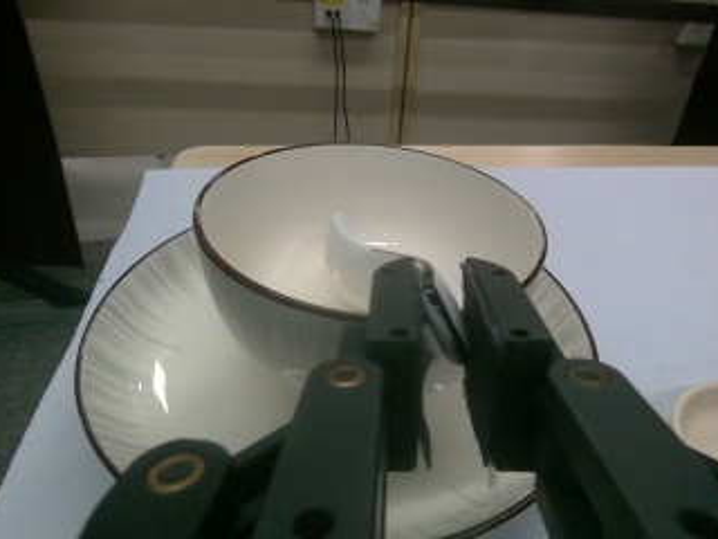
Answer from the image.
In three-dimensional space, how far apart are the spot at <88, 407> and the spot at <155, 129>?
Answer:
Roughly 1.319 meters
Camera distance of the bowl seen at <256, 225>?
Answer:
Roughly 0.189 meters
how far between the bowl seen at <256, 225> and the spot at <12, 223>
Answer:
Roughly 1.192 meters
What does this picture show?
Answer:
It shows a robot-style gripper holding a white spoon in a brown-rimmed bowl that rests on a plate.
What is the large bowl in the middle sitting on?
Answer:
The bowl is sitting on a plate.
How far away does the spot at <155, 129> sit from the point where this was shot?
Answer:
Roughly 1.314 meters
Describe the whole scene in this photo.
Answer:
A dark gripper holds a white spoon at a cream bowl with a brown rim, which is sitting on a matching plate. The dishes are on a table with a pale covering, and part of another light-coloured dish shows at the right edge. Behind the table is a beige wall with an electrical outlet and cables.
